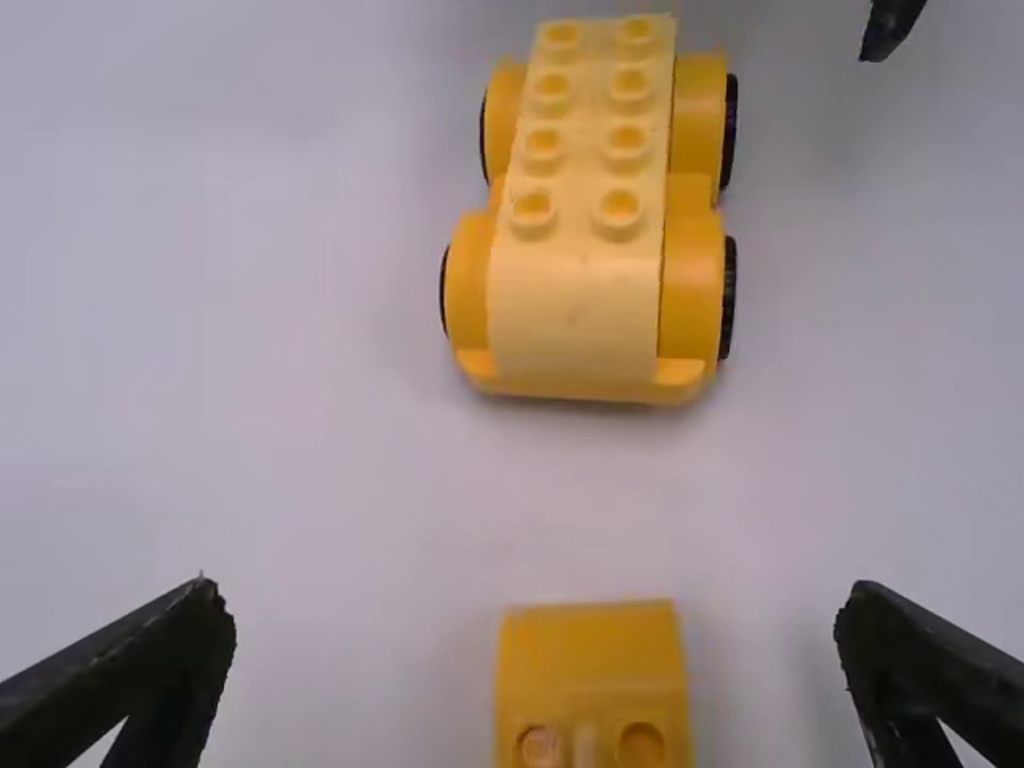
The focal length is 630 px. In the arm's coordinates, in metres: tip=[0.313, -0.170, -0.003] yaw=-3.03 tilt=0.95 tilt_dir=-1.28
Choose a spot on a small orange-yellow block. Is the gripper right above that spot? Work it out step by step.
Small orange-yellow block: at (589, 664)
Spot straight below the gripper: (550, 628)
Offset right in the image ≈ 0.006 m
Offset up in the image ≈ -0.006 m
Image right, in the arm's axes = (cos(yaw), sin(yaw)) = (cos(-3.03), sin(-3.03)) = (-0.994, -0.111)
Image up, in the arm's axes = (-sin(yaw), cos(yaw)) = (0.111, -0.994)
Move = offset right × image right + offset up × image up = 0.006 × (-0.994, -0.111) + (-0.006) × (0.111, -0.994) = (-0.007, 0.005) m
Target = tip + move = (0.313, -0.170) + (-0.007, 0.005) = (0.306, -0.165) m
Length of the move = √((-0.007)² + 0.005²) = 0.009 m
Lined up (within 0.02 m)? 0.009 < 0.02, so yes
